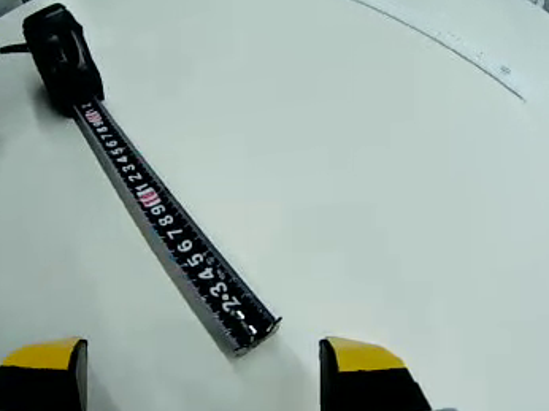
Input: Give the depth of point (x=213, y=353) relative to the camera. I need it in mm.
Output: About 153 millimeters
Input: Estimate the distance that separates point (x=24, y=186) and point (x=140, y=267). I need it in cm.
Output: About 12.0 centimeters
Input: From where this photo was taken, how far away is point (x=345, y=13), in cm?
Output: About 35.2 centimeters
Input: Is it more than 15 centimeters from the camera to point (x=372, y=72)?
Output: Yes
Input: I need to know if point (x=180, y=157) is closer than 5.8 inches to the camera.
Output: No
